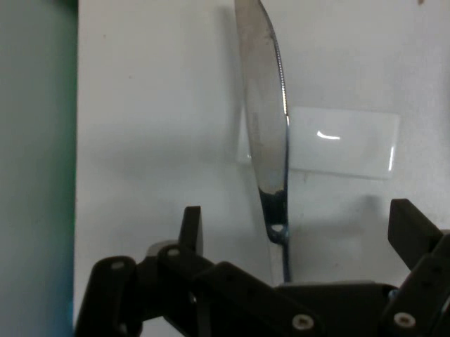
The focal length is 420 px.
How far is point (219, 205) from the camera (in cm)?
23.4
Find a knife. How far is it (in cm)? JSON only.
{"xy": [264, 88], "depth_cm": 21.0}
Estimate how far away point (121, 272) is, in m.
0.124
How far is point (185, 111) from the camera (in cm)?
23.9
